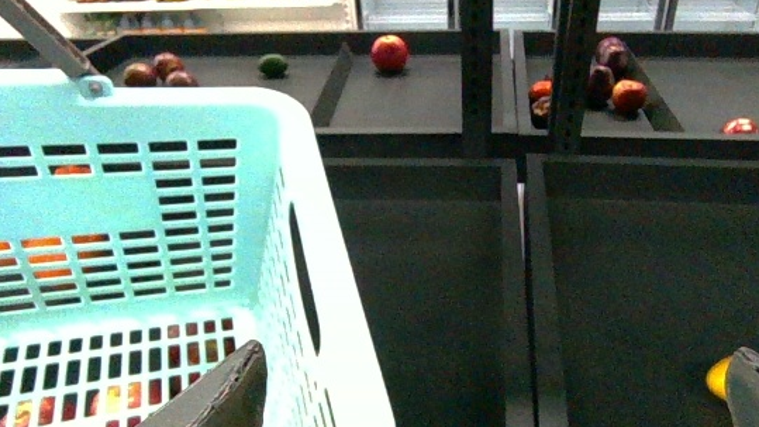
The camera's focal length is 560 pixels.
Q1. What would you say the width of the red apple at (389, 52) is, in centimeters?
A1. 9.4 cm

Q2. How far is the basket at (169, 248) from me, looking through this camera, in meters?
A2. 0.405 m

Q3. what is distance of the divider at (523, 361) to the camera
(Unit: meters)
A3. 0.552 m

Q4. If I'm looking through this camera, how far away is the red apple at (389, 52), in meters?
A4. 1.375 m

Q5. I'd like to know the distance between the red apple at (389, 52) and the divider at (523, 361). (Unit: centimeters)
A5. 103.0 cm

